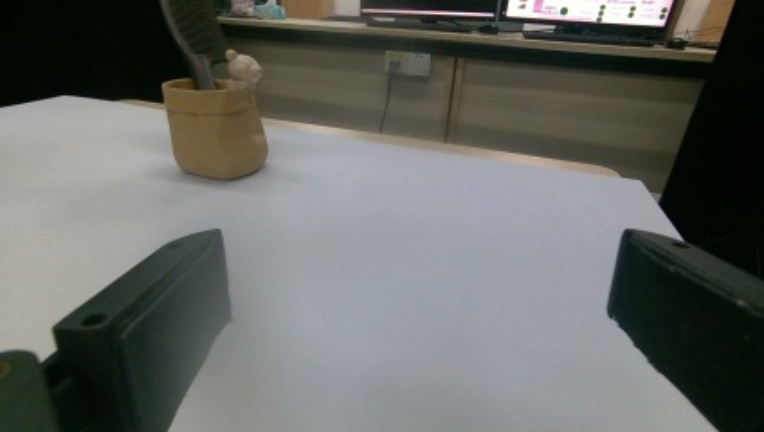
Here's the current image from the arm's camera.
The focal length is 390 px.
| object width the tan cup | 0.076 m |
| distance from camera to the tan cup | 0.324 m |
